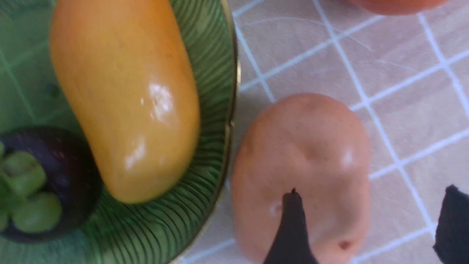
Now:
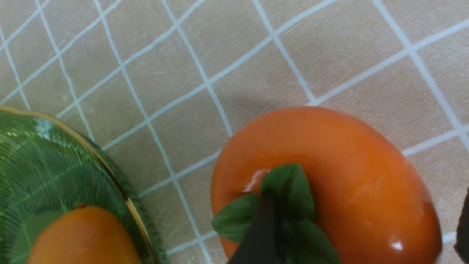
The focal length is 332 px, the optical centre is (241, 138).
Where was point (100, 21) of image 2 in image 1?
out of view
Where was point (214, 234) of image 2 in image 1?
[250, 6]
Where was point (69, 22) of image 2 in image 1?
out of view
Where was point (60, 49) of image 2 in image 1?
out of view
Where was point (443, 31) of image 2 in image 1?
out of view
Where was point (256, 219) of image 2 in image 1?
on the gripper
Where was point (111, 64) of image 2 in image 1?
out of view
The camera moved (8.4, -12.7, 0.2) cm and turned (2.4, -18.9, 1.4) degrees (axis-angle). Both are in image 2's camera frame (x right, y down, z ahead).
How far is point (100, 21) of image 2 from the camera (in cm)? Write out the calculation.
Same point in image 1: out of view, so can't triangulate
Estimated depth ≈ 22.0 cm
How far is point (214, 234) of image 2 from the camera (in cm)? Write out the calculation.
Same point in image 1: (250, 6)
Lens distortion: small
With the camera's turn undone = (250, 6) rotated by (-2.4, 18.9, -1.4) degrees = (360, 12)
Disparity in y = 12 − 234 = -222 px
Pixels from centre = 12 − 138 = -126 px
Depth = (focal length × move down − pixels from centre × move ahead) / disparity = (332 × (-12.7) − (-126) × 0.2) / (-222) = (-4216.4 − (-25.2)) / (-222) = -4191.2 / (-222) = 18.9 cm
